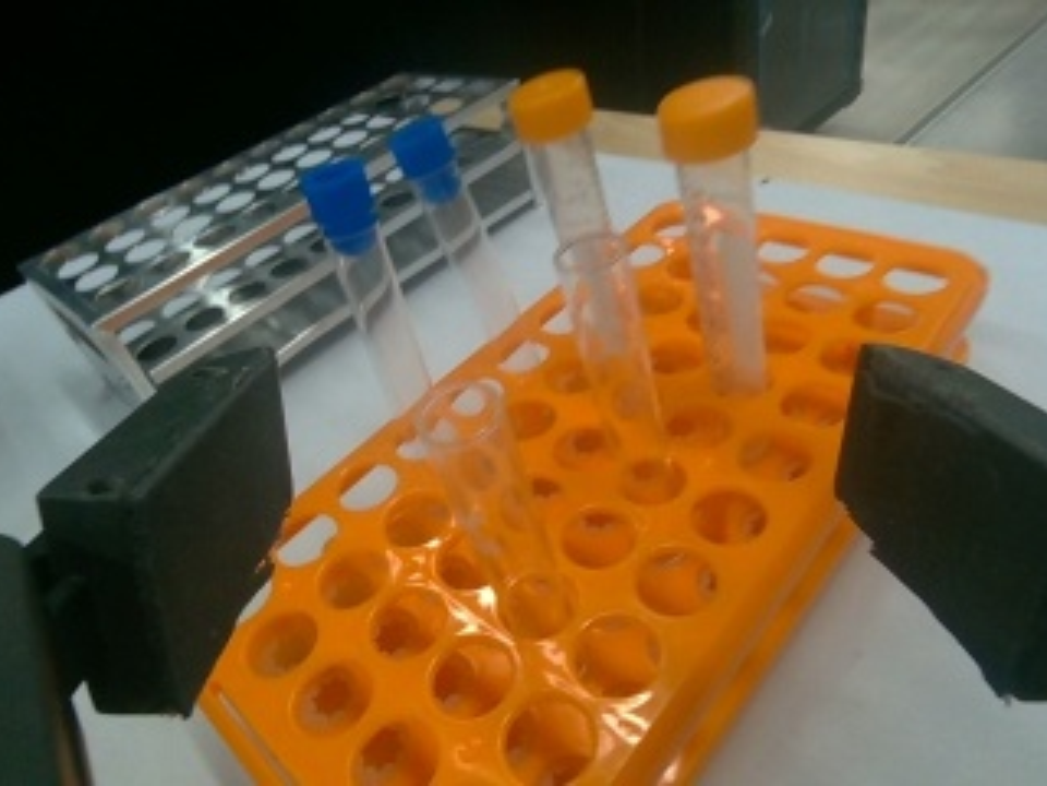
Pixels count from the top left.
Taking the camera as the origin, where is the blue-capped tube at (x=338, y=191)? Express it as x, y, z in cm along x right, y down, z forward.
-4.1, -4.7, 16.6
